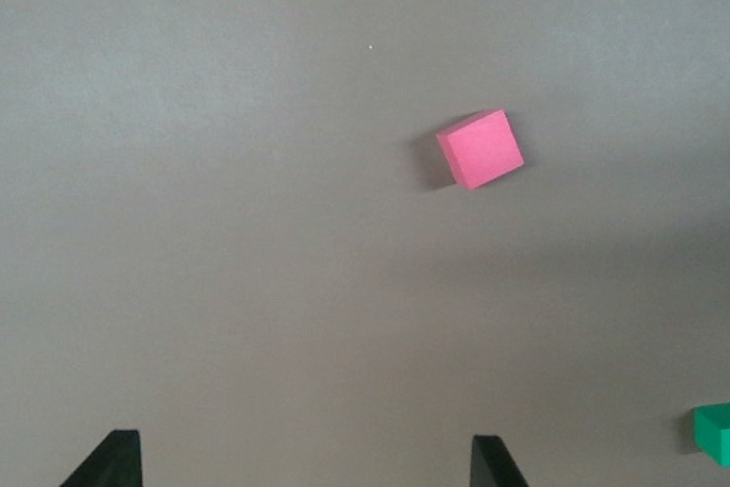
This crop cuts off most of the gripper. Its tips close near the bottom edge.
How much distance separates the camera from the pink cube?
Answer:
545 mm.
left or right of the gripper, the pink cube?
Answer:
Right.
